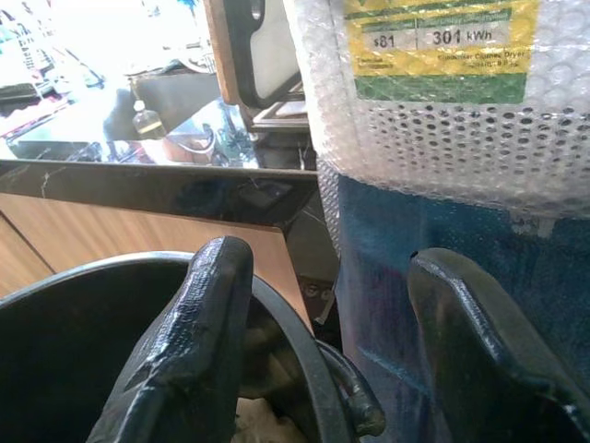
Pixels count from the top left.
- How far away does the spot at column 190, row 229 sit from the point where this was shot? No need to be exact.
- about 62 cm
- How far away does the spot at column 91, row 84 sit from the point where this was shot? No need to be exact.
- about 118 cm
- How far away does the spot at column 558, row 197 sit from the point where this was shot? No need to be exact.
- about 18 cm
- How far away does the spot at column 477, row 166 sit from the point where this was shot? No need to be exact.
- about 20 cm
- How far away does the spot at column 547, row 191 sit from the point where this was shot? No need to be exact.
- about 18 cm
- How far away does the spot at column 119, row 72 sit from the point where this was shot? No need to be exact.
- about 118 cm
